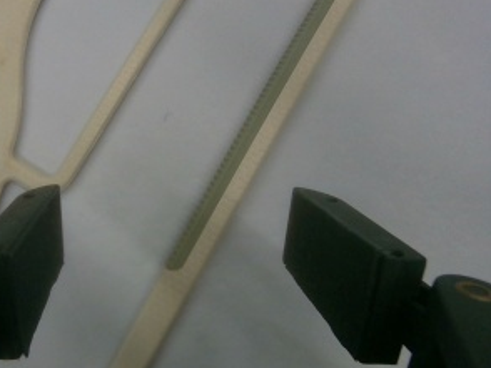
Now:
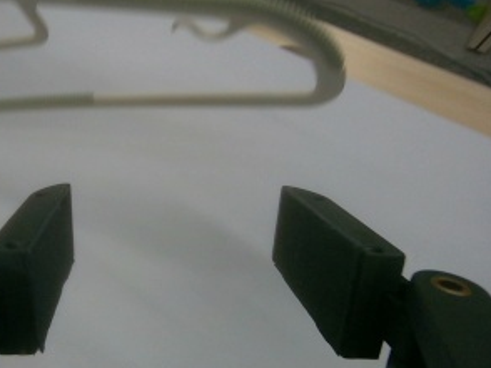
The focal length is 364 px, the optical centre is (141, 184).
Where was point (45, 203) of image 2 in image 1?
on the gripper
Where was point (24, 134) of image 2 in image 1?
out of view
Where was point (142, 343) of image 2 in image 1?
hidden
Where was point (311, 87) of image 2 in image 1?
out of view
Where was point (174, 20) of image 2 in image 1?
out of view
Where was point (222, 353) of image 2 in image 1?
[476, 228]
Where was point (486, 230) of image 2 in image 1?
out of view
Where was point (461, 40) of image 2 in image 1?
out of view
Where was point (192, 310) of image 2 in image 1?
[414, 148]
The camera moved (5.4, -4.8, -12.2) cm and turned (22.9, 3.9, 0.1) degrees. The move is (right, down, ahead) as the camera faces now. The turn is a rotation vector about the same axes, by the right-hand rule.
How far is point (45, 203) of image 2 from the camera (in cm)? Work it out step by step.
In image 1: it moves with the camera, so can't triangulate
Depth by eye ~ 8.8 cm
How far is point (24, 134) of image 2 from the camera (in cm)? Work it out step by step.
In image 1: out of view, so can't triangulate
Depth by eye ~ 33.6 cm
